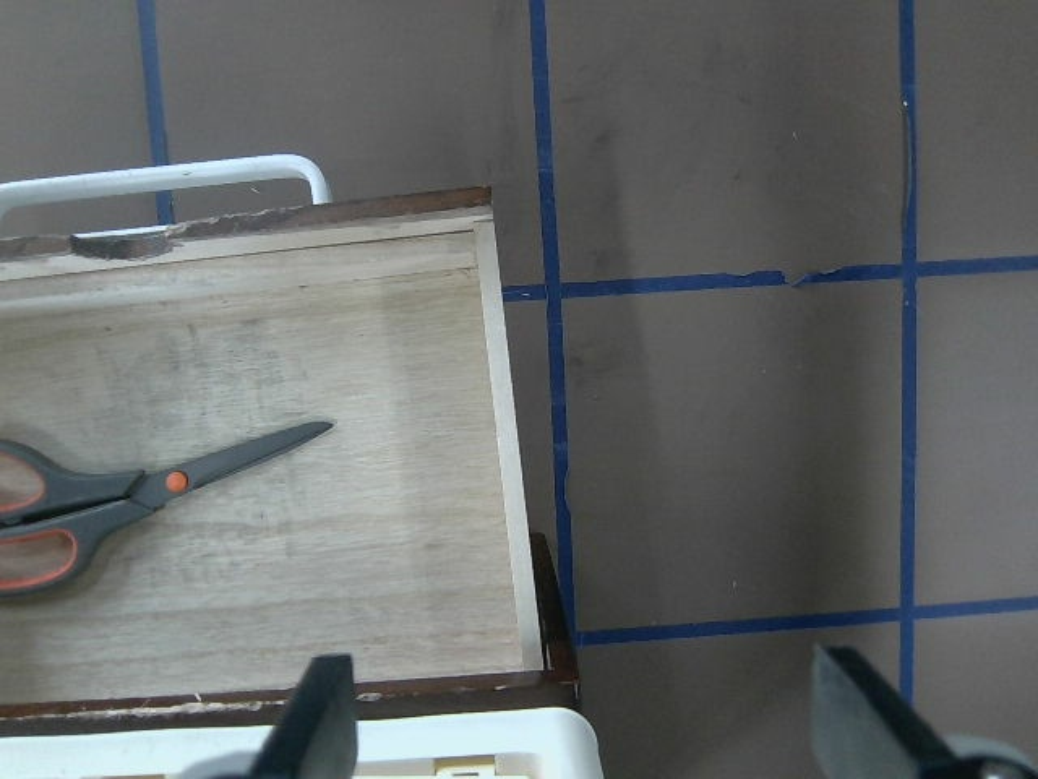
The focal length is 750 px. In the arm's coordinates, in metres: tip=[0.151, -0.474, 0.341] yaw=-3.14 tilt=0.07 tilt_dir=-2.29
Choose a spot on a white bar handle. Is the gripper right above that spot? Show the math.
White bar handle: at (276, 166)
Spot straight below the gripper: (523, 452)
Error right in the picture: about -0.115 m
Error up in the picture: about 0.154 m
Picture right, in the arm's axes = (cos(yaw), sin(yaw)) = (cos(-3.14), sin(-3.14)) = (-1.000, -0.002)
Picture up, in the arm's axes = (-sin(yaw), cos(yaw)) = (0.002, -1.000)
Move = error right * picture right + error up * picture up = -0.115 * (-1.000, -0.002) + 0.154 * (0.002, -1.000) = (0.115, -0.154) m
Target = tip + move = (0.151, -0.474) + (0.115, -0.154) = (0.266, -0.628) m
Length of the move = sqrt(0.115^2 + (-0.154)^2) = 0.192 m
Lined up (within 0.02 m)? 0.192 >= 0.02, so no
